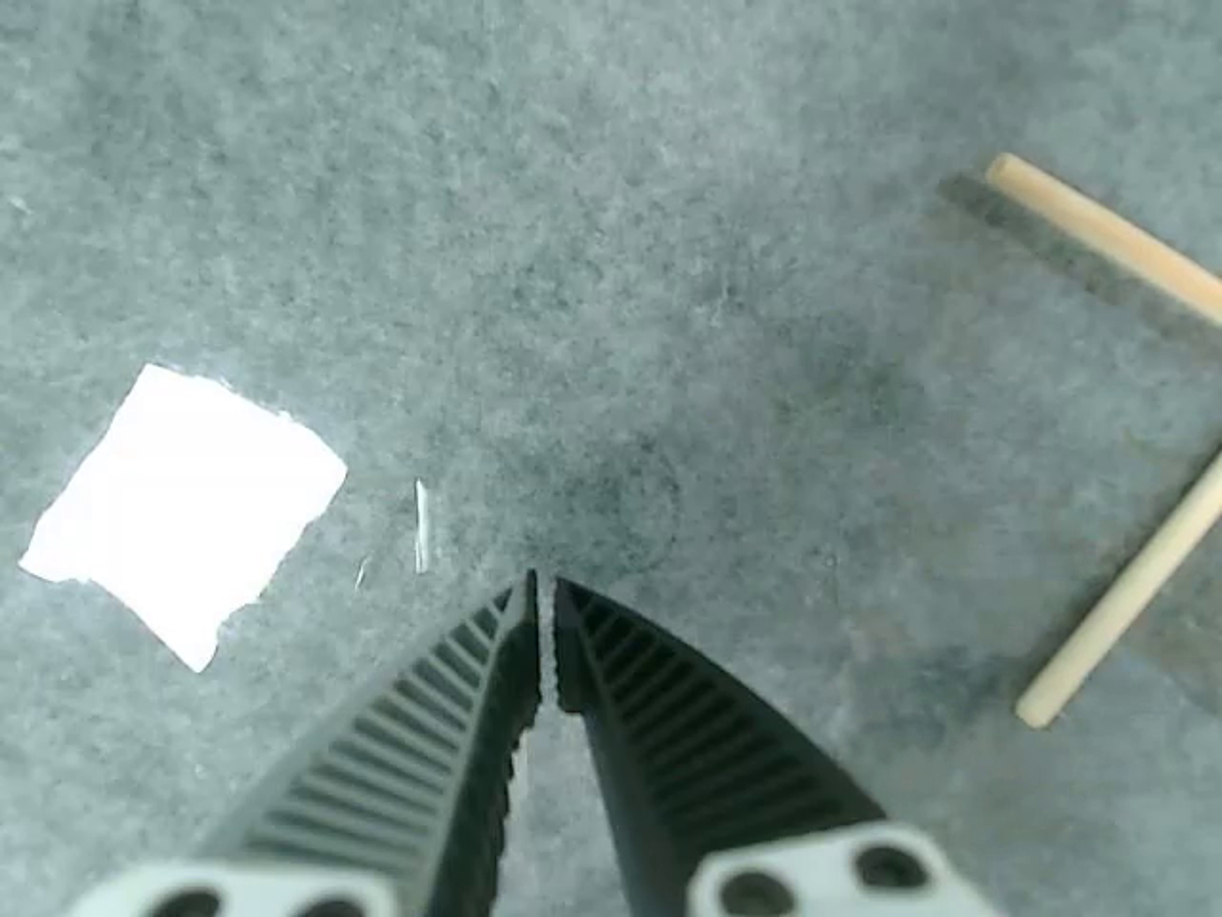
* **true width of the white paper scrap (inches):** 1.3
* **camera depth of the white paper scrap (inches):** 5.3
